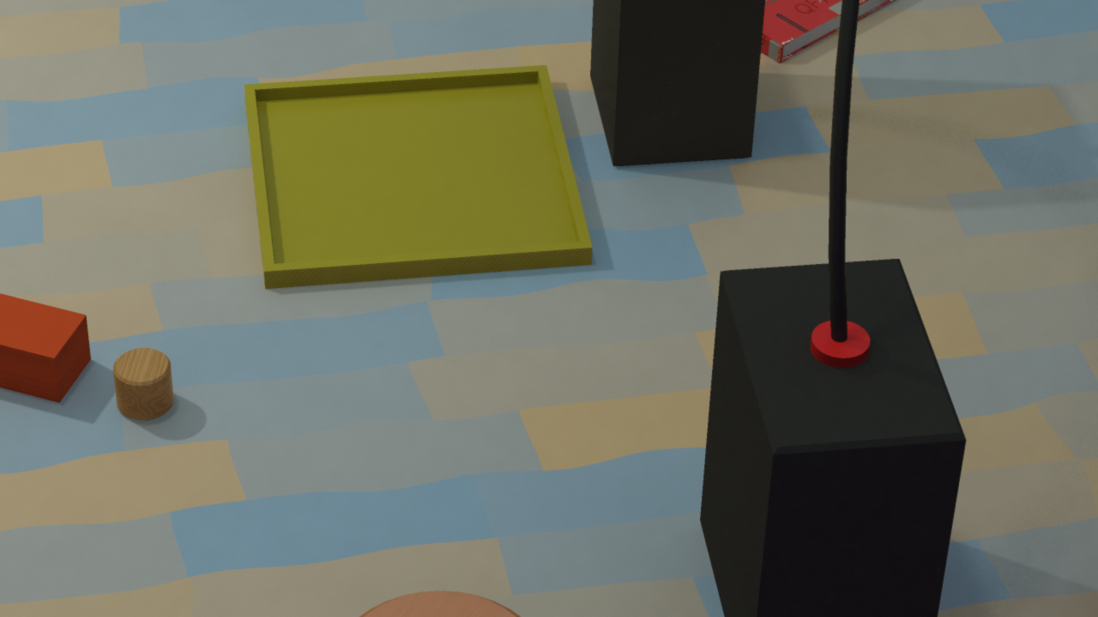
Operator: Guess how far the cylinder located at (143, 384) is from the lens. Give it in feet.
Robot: From the lens, the cylinder located at (143, 384) is about 4.0 ft away.
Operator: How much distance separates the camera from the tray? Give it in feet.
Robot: The tray appears at a camera distance of 4.4 ft.
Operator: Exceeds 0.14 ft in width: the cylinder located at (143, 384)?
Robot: Nope.
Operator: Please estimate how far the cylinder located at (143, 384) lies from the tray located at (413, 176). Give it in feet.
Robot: Straight-line distance, the cylinder located at (143, 384) to the tray located at (413, 176): 0.7 ft.
